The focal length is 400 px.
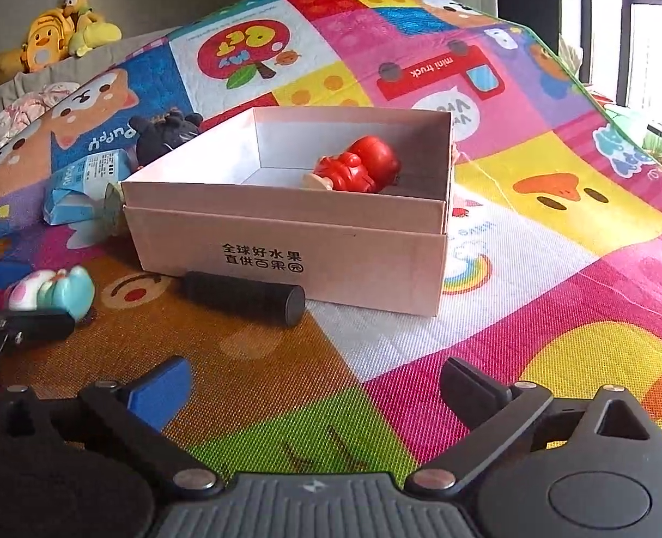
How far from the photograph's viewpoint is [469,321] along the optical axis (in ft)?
0.698

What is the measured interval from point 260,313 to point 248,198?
6.3 cm

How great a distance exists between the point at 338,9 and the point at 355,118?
0.933 feet

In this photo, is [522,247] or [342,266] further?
[522,247]

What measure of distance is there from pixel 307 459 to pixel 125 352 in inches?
4.81

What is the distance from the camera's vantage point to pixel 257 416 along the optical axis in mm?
170

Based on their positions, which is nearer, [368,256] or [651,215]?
[368,256]

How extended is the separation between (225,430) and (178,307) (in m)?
0.098

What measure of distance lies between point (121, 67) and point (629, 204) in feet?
2.241

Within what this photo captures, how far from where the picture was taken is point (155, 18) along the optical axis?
113.1cm

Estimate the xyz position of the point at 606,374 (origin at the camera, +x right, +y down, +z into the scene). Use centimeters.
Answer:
(14.1, 5.4, 16.8)

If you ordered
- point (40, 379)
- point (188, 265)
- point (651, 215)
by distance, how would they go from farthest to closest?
point (651, 215), point (188, 265), point (40, 379)

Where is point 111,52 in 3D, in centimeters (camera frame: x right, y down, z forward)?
(-72.2, -72.1, 106.8)

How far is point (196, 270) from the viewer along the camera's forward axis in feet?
0.816

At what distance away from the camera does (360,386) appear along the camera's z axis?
0.182 metres

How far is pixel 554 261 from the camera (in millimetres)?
245

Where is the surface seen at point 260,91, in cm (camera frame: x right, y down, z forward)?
(-8.5, -21.7, 46.0)

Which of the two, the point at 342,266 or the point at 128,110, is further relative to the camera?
the point at 128,110

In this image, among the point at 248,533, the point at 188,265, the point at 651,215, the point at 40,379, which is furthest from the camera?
the point at 651,215

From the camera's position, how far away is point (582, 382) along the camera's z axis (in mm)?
167

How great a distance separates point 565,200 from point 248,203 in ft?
0.979

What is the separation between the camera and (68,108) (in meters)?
0.445

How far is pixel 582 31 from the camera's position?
257.6 cm
